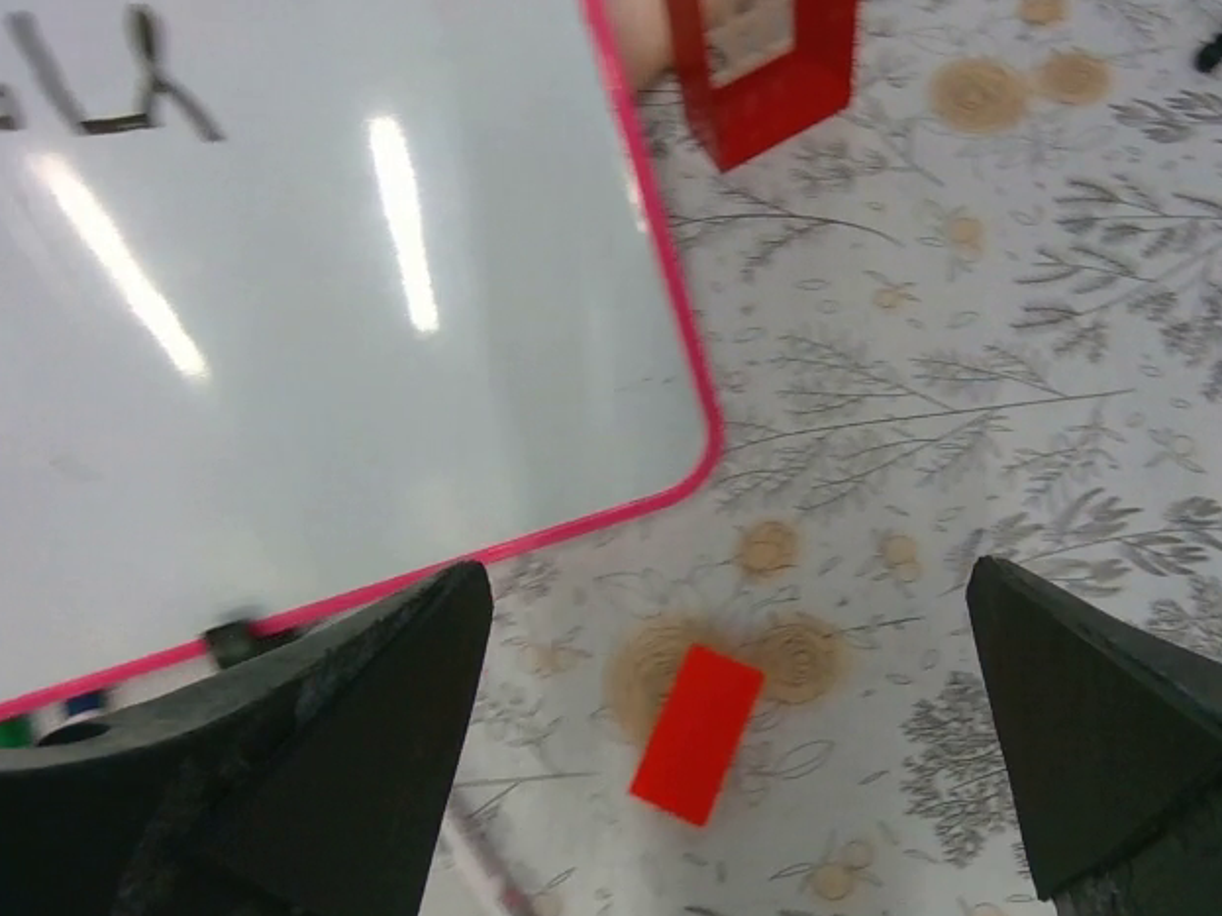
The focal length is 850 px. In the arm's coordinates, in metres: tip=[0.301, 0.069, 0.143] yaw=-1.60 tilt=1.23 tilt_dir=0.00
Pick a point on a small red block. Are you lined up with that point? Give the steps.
Small red block: pixel (697, 734)
Where the gripper would land, going straight down: (765, 676)
Error right in the picture ~ -0.020 m
Error up in the picture ~ -0.019 m
Picture right, in the arm's axes = (cos(yaw), sin(yaw)) = (cos(-1.60), sin(-1.60)) = (-0.029, -1.000)
Picture up, in the arm's axes = (-sin(yaw), cos(yaw)) = (1.000, -0.029)
Move = error right * picture right + error up * picture up = -0.020 * (-0.029, -1.000) + (-0.019) * (1.000, -0.029) = (-0.018, 0.021) m
New position = tip + move = (0.301, 0.069) + (-0.018, 0.021) = (0.283, 0.090) m
Length of the move = sqrt((-0.018)**2 + 0.021**2) = 0.028 m
Lined up (within 0.02 m)? 0.028 >= 0.02, so no
